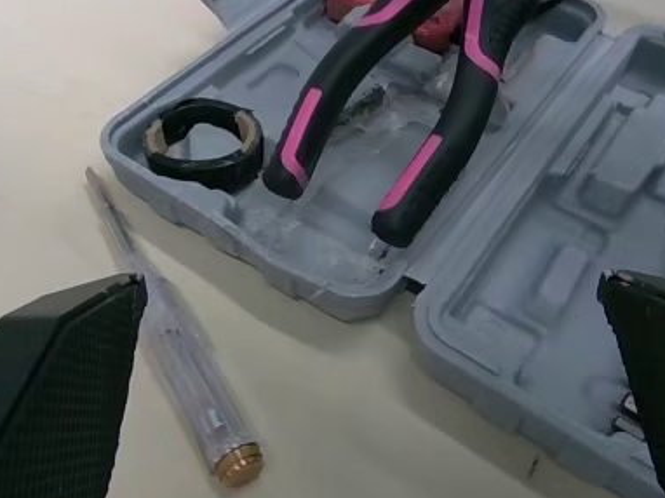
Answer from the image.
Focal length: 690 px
The depth of pixel x=507, y=195 exceeds that of pixel x=362, y=434 by 4.4cm.
The camera's distance to pixel x=582, y=161 comes out to 25.3cm.
Between pixel x=455, y=420 and pixel x=302, y=61, the more distant from the lens is pixel x=302, y=61.
Pixel x=270, y=169 has a depth from the camera of 21.0cm.
From the viewpoint of this photo, pixel x=531, y=246 is 22.7cm away.
